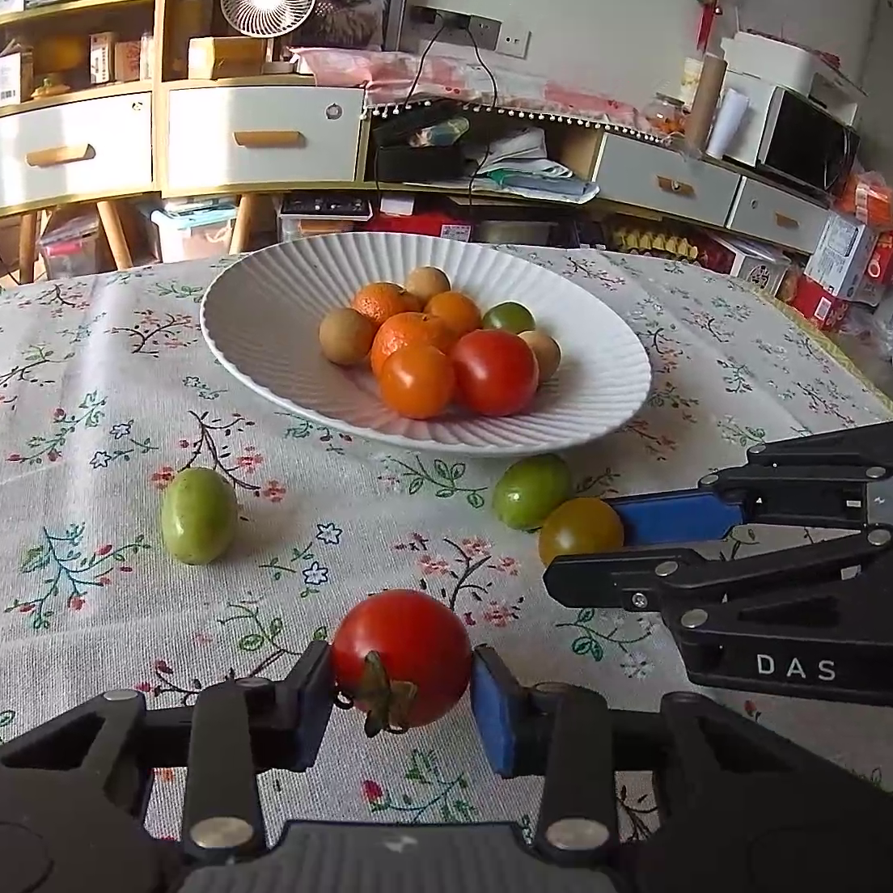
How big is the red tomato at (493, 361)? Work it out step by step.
Real span ≈ 3.6 cm
Edges: (486, 329), (506, 415)
Apparent span = √((506 - 486)² + (415 - 329)²) = 88 px
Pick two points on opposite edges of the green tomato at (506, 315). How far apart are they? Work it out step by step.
Real span ≈ 2.5 cm
Edges: (485, 312), (534, 321)
Apparent span = √((534 - 485)² + (321 - 312)²) = 50 px
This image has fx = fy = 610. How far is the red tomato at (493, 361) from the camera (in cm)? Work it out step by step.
Depth = focal length × real span / apparent span = 610 × 3.6 / 88 = 25.0 cm
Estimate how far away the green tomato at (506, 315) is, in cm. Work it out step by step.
Depth = focal length × real span / apparent span = 610 × 2.5 / 50 = 30.5 cm
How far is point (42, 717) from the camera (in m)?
0.151
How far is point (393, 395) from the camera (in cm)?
22.5
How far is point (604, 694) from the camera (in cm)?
18.3
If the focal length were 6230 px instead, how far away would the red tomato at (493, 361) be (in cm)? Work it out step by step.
Depth = focal length × real span / apparent span = 6230 × 3.6 / 88 = 254.9 cm
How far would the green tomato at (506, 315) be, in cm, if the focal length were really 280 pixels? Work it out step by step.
Depth = focal length × real span / apparent span = 280 × 2.5 / 50 = 14.0 cm
